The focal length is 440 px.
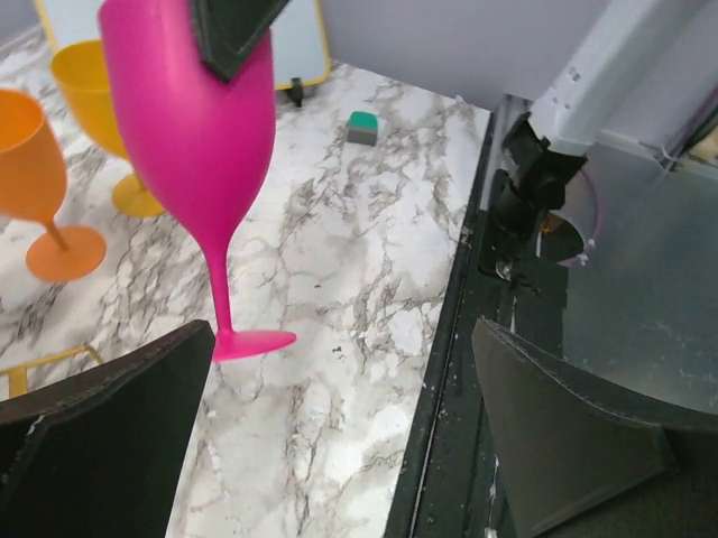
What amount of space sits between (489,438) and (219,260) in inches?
12.78

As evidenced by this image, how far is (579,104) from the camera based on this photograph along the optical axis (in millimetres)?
414

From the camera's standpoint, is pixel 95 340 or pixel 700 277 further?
pixel 700 277

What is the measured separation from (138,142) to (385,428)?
0.32m

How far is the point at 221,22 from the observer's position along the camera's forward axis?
193 mm

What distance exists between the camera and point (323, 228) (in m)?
0.54

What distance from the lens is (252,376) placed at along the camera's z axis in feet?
1.39

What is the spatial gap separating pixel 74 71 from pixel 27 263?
200mm

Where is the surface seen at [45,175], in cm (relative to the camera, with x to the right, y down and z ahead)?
(-26.1, -8.2, 35.8)

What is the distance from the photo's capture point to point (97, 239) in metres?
0.48

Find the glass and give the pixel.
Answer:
(190,122)

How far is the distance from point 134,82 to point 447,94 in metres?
0.70

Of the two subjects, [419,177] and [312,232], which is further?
[419,177]

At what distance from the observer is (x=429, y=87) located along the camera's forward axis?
2.621 ft

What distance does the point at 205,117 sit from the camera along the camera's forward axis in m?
0.20

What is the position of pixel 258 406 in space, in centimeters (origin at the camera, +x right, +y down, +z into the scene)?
(-9.7, 12.2, 40.7)

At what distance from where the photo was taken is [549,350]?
19.25 inches

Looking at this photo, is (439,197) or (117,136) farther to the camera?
(439,197)
